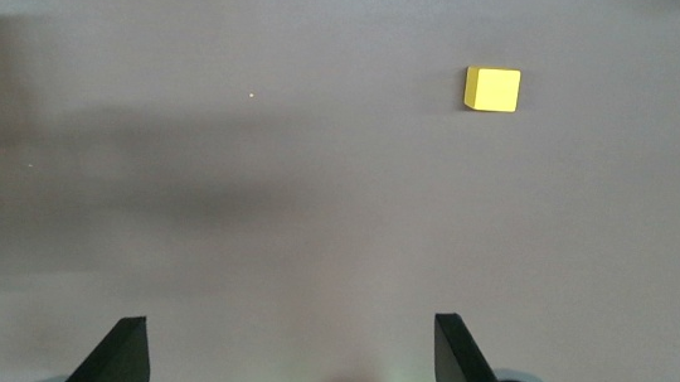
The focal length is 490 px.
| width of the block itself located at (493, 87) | 6.0 centimetres |
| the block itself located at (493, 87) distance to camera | 57.3 centimetres |
